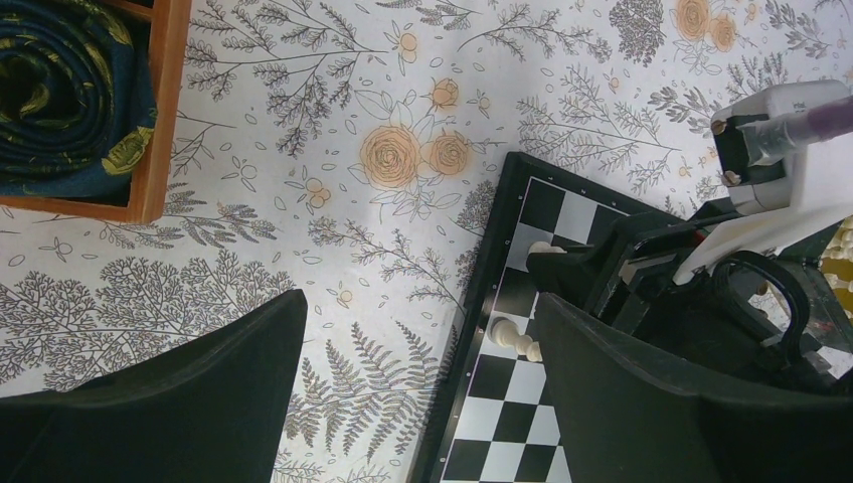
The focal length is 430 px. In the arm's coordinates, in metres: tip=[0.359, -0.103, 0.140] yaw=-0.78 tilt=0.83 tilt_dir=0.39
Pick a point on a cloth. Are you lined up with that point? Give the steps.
Cloth: at (78, 111)
Where the gripper would land, going straight down: (340, 252)
Offset right in the picture ≈ -0.118 m
Offset up in the picture ≈ 0.071 m
Picture right, in the arm's axes = (cos(yaw), sin(yaw)) = (cos(-0.78), sin(-0.78)) = (0.711, -0.703)
Picture up, in the arm's axes = (-sin(yaw), cos(yaw)) = (0.703, 0.711)
Move = offset right * picture right + offset up * picture up = -0.118 * (0.711, -0.703) + 0.071 * (0.703, 0.711) = (-0.034, 0.133) m
Goal = tip + move = (0.359, -0.103) + (-0.034, 0.133) = (0.325, 0.030) m
Length of the move = sqrt((-0.034)^2 + 0.133^2) = 0.137 m
Lined up (within 0.02 m)? 0.137 >= 0.02, so no
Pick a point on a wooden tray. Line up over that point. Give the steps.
Wooden tray: at (170, 67)
Where the gripper would land, going straight down: (340, 252)
Offset right in the picture ≈ -0.083 m
Offset up in the picture ≈ 0.094 m
Picture right, in the arm's axes = (cos(yaw), sin(yaw)) = (cos(-0.78), sin(-0.78)) = (0.711, -0.703)
Picture up, in the arm's axes = (-sin(yaw), cos(yaw)) = (0.703, 0.711)
Move = offset right * picture right + offset up * picture up = -0.083 * (0.711, -0.703) + 0.094 * (0.703, 0.711) = (0.007, 0.125) m
Goal = tip + move = (0.359, -0.103) + (0.007, 0.125) = (0.366, 0.022) m
Length of the move = sqrt(0.007^2 + 0.125^2) = 0.125 m
Already lined up (within 0.02 m)? 0.125 >= 0.02, so no
